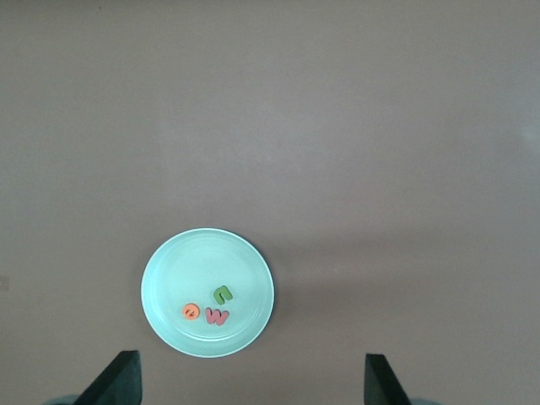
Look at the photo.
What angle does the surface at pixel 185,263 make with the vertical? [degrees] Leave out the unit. 88
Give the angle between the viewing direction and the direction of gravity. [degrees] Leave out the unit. 3
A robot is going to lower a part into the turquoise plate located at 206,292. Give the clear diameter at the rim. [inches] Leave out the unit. 7
